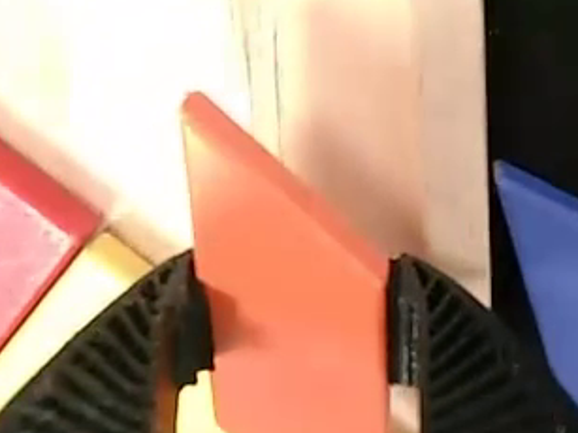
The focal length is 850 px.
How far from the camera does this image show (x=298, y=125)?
131mm

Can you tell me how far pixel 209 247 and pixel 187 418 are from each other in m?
0.046

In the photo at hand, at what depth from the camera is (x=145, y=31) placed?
5.07 inches

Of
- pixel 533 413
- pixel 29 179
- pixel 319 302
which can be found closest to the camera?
pixel 533 413

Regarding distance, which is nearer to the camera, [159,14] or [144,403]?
[144,403]

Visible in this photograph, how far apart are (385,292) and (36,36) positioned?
66 mm

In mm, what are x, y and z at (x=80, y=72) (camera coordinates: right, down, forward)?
(-32, -22, 133)

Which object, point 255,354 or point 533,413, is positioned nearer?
point 533,413

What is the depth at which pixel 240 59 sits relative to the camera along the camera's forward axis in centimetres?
12.8

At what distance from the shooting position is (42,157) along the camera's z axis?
5.51 inches

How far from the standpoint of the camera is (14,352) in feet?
0.506

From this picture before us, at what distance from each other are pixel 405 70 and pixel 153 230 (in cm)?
4.9

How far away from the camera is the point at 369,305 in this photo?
11.6 cm

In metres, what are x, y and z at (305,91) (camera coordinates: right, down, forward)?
(0.003, -0.019, 0.129)

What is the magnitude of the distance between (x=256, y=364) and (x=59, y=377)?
1.33 inches

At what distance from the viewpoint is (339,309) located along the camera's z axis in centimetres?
11.9

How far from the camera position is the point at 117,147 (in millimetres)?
138
